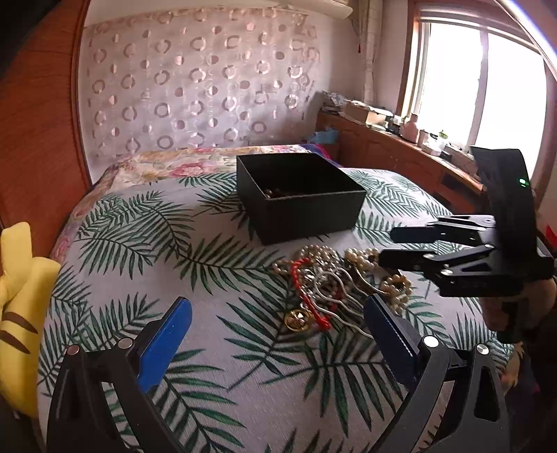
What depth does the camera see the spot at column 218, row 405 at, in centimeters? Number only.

10.4

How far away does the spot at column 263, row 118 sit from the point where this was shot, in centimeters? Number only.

188.0

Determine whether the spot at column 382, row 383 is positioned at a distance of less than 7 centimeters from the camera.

No.

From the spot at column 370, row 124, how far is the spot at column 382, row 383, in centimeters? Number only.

190.1

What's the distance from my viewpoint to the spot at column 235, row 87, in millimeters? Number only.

1595

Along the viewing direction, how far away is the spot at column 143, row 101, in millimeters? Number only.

1335

